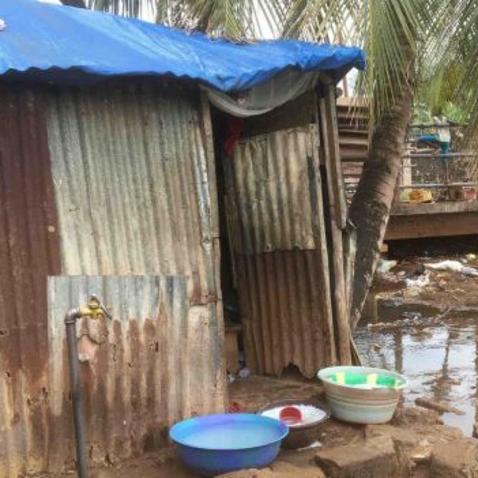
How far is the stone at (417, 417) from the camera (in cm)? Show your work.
Edge pixels: (391, 422), (442, 422)
Physical size ≈ 38.4 cm
Size in the image = 442 - 391 = 51 px
Focal length ≈ 680 px
Distance from the camera = focal length * physical size / size in the image = 680 * 38.4 / 51 = 512.0 cm
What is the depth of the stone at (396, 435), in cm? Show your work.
Edge pixels: (364, 427), (419, 444)
Physical size ≈ 37.2 cm
Size in the image = sqrt((419 - 364)^2 + (444 - 427)^2) = 58 px
Distance from the camera = focal length * physical size / size in the image = 680 * 37.2 / 58 = 436.1 cm
